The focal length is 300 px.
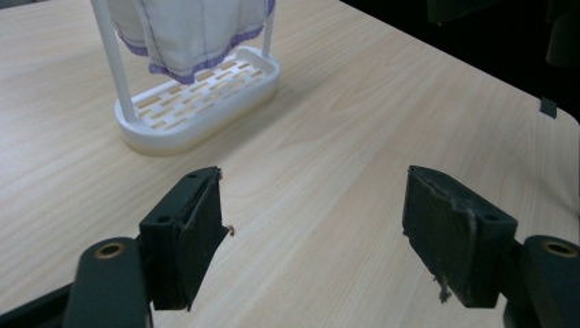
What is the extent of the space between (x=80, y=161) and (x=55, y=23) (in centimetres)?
21.0

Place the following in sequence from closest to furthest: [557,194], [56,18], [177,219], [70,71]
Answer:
[177,219]
[70,71]
[557,194]
[56,18]

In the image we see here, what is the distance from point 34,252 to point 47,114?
12.4 cm

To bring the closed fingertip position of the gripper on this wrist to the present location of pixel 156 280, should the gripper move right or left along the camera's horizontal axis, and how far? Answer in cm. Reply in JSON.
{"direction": "left", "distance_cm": 3.8}

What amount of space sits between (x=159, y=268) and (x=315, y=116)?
26.0 centimetres

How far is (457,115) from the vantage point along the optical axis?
361mm

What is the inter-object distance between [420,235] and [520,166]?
31.5cm

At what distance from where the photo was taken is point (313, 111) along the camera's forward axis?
1.021 feet

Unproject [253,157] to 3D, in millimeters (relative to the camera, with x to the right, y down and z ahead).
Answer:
(-31, -5, 255)

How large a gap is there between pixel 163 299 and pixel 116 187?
177mm

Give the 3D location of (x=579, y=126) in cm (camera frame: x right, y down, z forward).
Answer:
(39.3, -5.1, 40.1)

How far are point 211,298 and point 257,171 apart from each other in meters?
0.103

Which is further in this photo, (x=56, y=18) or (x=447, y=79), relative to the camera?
(x=447, y=79)

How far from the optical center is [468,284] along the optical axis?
0.231 ft

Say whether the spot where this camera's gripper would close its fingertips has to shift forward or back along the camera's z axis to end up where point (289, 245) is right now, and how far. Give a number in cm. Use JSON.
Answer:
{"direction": "forward", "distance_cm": 9.6}

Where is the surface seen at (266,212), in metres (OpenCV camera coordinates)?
(-0.018, 0.036, 0.223)

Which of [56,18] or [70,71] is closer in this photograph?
[70,71]

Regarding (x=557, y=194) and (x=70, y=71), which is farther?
(x=557, y=194)

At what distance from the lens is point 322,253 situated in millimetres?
211

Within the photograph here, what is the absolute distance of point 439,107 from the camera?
364 millimetres

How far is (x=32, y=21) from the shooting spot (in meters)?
0.317

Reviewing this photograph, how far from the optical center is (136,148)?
230 mm

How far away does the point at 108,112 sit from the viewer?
0.255 metres

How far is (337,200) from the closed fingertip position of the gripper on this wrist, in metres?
0.135

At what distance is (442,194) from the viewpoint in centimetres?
7.9

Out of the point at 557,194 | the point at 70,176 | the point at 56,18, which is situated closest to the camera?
the point at 70,176

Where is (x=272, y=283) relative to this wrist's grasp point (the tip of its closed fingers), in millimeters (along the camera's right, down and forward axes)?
(-21, 69, 77)
